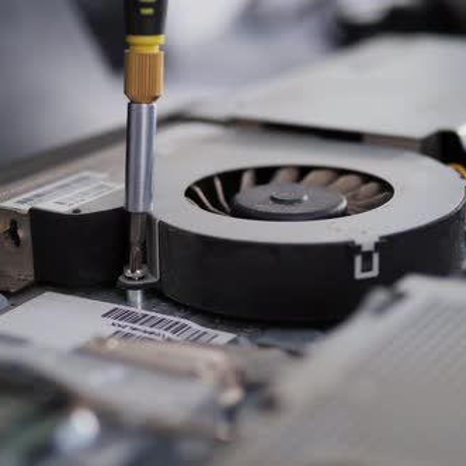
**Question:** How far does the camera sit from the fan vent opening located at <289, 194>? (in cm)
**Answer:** 42.7 cm

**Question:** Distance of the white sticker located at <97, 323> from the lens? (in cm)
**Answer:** 40.3 cm

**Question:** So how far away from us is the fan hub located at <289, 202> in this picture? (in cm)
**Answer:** 42.3 cm

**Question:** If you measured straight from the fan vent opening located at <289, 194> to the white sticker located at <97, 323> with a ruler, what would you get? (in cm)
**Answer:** 6.4 cm

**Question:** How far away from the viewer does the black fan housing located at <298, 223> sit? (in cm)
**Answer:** 39.9 cm

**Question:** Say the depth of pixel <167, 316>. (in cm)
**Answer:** 40.7 cm

